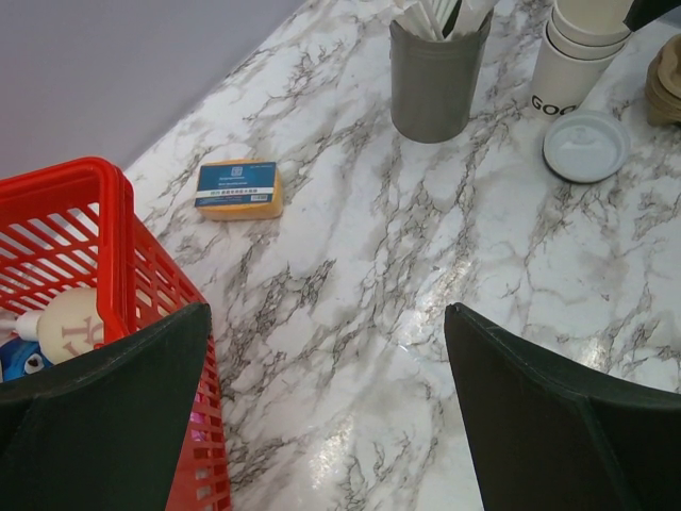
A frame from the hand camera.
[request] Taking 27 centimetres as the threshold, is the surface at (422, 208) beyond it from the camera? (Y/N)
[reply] Y
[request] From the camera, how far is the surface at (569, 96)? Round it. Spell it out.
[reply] fifty-one centimetres
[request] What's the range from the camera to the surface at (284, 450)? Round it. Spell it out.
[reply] forty-three centimetres
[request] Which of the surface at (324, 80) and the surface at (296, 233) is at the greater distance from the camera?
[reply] the surface at (324, 80)
